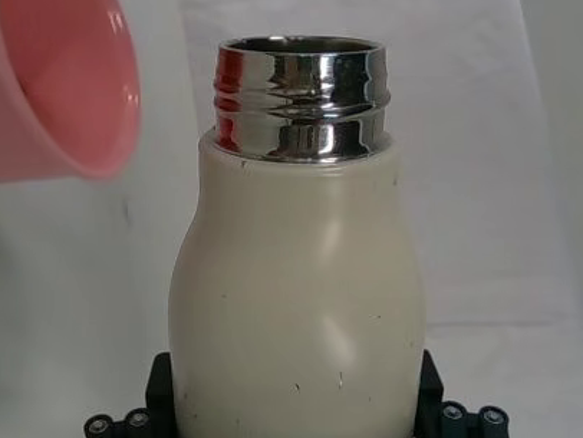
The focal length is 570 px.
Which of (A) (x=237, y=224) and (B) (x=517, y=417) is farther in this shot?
(B) (x=517, y=417)

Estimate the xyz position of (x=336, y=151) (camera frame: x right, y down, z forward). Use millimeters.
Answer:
(10, -15, 124)

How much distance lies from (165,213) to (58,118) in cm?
23.2

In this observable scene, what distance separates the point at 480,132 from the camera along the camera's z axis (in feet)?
1.699

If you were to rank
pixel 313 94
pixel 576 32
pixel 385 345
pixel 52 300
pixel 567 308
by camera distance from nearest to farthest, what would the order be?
pixel 313 94, pixel 385 345, pixel 52 300, pixel 567 308, pixel 576 32

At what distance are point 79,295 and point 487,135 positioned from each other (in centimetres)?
38.9

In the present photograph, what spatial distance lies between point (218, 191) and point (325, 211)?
26mm

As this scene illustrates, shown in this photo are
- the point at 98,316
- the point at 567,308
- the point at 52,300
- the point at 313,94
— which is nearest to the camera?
the point at 313,94

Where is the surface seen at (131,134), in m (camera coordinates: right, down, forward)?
(-0.046, -0.024, 0.160)

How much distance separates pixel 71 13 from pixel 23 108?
0.190 feet

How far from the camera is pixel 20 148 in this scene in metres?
0.120

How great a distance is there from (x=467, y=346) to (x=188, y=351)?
422 millimetres

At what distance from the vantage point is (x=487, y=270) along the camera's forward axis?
0.513 metres

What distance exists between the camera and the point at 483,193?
1.692ft

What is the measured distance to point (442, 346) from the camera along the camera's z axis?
519 mm

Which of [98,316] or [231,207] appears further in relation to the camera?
[98,316]

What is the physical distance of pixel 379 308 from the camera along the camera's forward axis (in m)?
0.137

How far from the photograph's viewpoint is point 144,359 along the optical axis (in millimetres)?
327

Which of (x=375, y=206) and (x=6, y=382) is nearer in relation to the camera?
(x=375, y=206)

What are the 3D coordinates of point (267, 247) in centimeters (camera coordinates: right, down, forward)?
(-0.5, 0.6, 12.9)

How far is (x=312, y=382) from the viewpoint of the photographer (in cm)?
13.3

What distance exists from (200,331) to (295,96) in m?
0.062

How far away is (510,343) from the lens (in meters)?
0.510
